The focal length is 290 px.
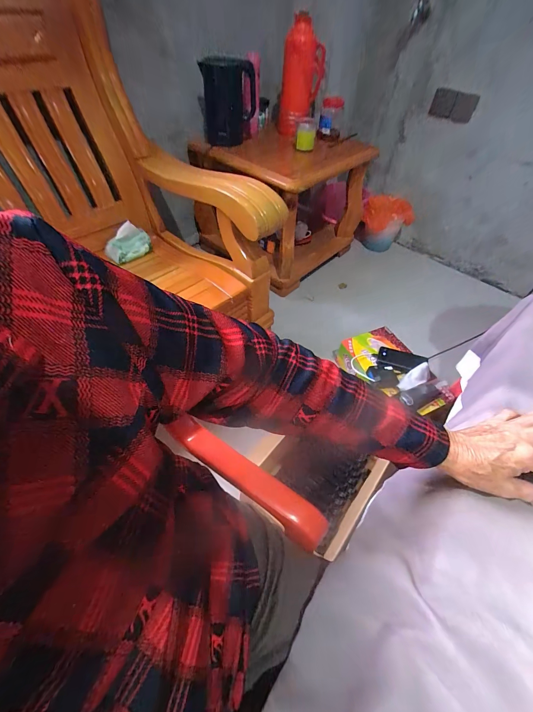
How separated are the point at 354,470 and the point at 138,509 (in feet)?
2.548

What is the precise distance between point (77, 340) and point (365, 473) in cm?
87.0

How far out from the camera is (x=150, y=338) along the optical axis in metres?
0.205

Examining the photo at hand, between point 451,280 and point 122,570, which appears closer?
point 122,570

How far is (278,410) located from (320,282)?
1381 millimetres

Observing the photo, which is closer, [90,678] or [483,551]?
[90,678]

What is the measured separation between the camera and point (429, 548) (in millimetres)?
314

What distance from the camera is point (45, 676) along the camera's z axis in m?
0.141

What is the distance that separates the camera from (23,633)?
0.133m

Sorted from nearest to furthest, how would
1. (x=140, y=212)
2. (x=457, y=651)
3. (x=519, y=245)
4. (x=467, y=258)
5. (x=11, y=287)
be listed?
(x=11, y=287) < (x=457, y=651) < (x=140, y=212) < (x=519, y=245) < (x=467, y=258)

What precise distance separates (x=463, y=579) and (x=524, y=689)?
2.98 inches

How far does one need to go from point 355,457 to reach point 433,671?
2.069ft

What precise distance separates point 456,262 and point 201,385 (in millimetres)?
1961

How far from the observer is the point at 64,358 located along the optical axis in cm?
16.0

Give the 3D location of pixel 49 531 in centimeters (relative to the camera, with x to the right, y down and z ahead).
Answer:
(-10.7, 8.6, 14.4)

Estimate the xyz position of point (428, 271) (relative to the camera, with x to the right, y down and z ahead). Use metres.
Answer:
(0.996, -0.523, 1.808)

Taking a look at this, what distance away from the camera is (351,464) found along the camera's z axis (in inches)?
34.08

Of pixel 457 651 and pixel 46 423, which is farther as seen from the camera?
pixel 457 651

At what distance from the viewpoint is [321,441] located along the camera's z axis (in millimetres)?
891

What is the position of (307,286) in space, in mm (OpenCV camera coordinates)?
(222, -380, 1598)

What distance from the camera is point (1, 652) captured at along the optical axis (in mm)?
127

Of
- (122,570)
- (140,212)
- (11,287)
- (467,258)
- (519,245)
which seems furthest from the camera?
(467,258)

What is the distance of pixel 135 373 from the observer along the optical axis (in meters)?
0.193
